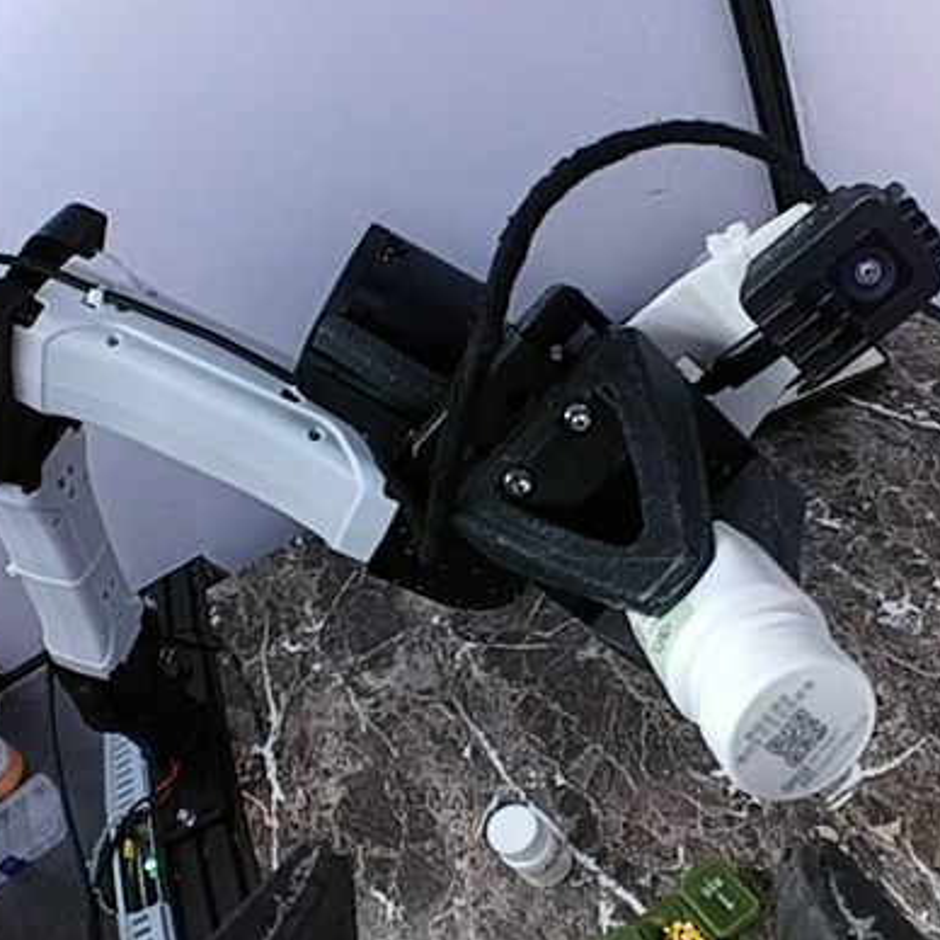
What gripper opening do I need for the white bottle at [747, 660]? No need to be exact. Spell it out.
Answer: Three centimetres.
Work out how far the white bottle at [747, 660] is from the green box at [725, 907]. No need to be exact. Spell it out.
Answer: Thirty-three centimetres.
